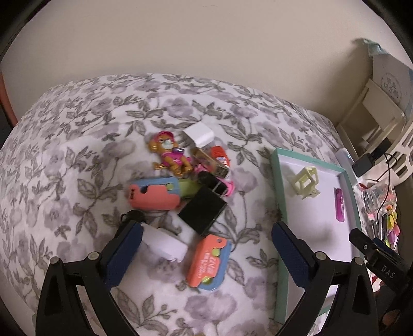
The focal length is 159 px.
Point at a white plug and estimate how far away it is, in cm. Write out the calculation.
Pixel: (198, 136)
Edges: (192, 124), (207, 144)
Span in pixels = √((207 − 192)² + (144 − 124)²) = 25 px
True span ≈ 4.4 cm
Distance from the camera = focal length × true span ÷ span in pixels = 159 × 4.4 ÷ 25 = 28.0 cm
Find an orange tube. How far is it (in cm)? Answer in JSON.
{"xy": [221, 155], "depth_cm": 24.3}
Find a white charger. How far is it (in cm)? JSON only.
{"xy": [165, 244], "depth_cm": 14.8}
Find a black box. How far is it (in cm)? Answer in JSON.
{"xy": [203, 210], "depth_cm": 18.3}
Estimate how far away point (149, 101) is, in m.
0.319
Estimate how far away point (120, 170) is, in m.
0.229
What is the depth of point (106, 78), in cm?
38.4
